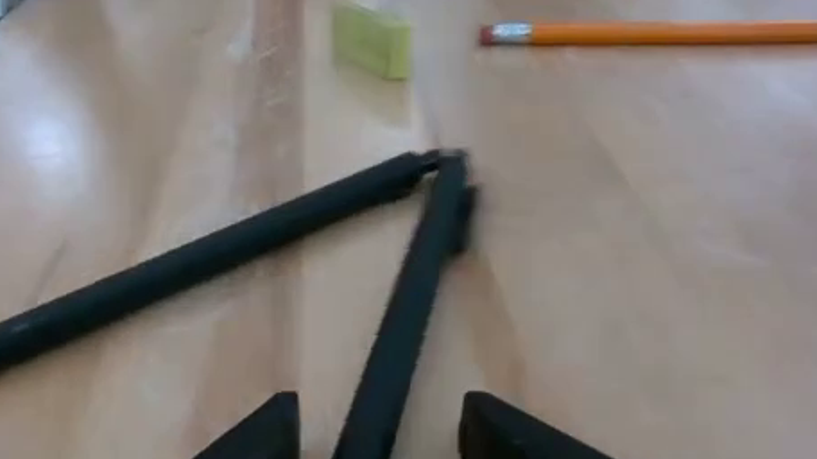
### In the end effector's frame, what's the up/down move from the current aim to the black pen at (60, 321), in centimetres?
1.0 up

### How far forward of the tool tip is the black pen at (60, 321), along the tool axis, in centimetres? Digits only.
2.4

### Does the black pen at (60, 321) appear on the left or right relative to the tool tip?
left

